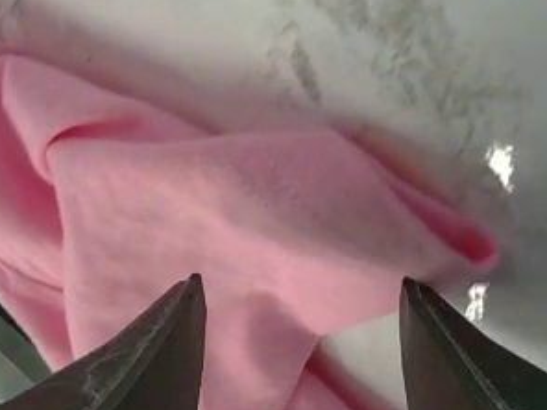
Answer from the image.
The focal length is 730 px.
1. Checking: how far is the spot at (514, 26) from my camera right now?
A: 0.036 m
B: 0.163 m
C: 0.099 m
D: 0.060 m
C
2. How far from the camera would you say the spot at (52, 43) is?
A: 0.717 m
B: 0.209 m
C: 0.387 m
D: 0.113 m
B
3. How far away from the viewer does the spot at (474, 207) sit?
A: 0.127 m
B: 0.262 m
A
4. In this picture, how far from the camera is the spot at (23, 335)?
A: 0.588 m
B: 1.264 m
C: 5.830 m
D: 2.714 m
A
